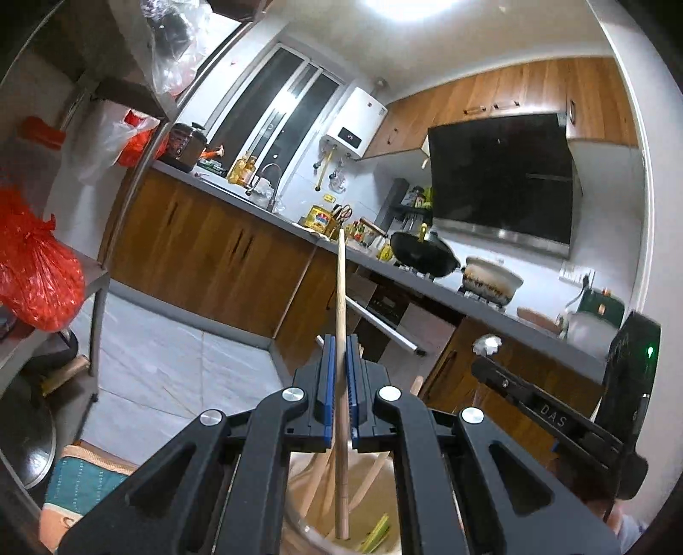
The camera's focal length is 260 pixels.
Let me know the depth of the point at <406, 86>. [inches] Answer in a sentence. The point at <406, 86> appears at a camera distance of 70.0 inches.
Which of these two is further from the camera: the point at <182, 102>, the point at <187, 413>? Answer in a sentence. Of the point at <182, 102> and the point at <187, 413>, the more distant from the viewpoint is the point at <187, 413>.
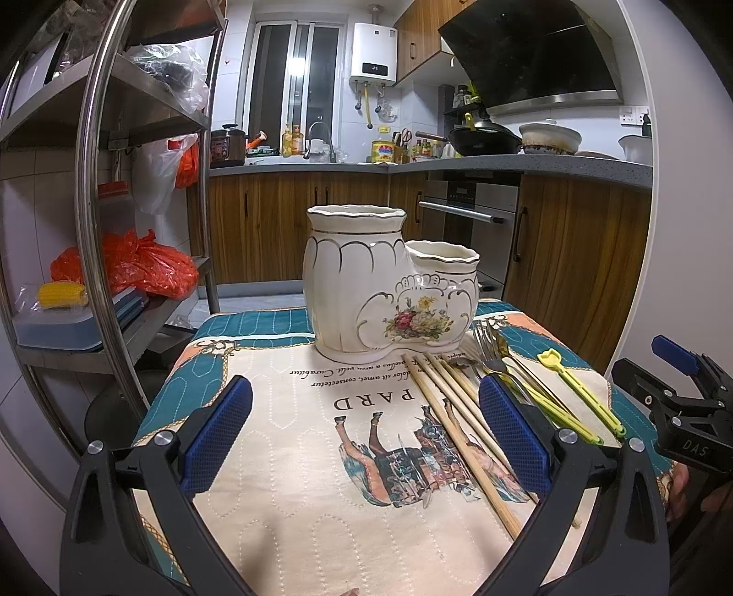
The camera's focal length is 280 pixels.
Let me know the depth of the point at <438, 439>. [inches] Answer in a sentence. The point at <438, 439> appears at a camera distance of 6.8 inches.
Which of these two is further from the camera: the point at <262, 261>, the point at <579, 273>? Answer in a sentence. Of the point at <262, 261> and the point at <579, 273>, the more distant from the viewpoint is the point at <262, 261>.
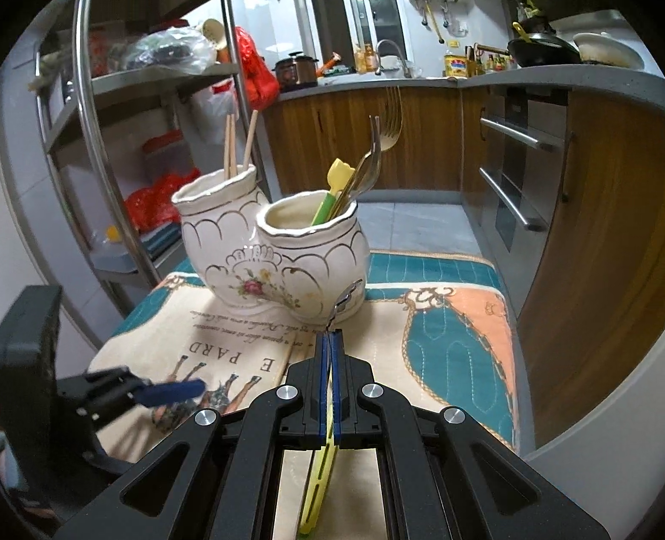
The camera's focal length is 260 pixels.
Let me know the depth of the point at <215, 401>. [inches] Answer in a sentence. The point at <215, 401> appears at a camera distance of 7.0 inches.
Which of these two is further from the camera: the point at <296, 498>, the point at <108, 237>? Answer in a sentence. Of the point at <296, 498> and the point at <108, 237>, the more distant from the viewpoint is the point at <108, 237>.
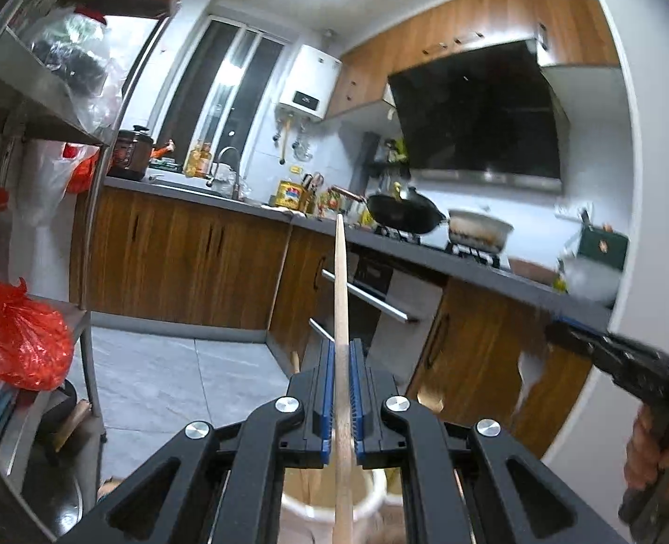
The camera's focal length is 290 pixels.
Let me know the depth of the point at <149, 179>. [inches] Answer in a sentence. The point at <149, 179> appears at a camera distance of 55.9 inches.
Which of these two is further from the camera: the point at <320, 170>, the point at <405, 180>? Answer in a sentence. Of the point at <320, 170> and the point at <405, 180>, the more distant from the viewpoint is the point at <320, 170>.
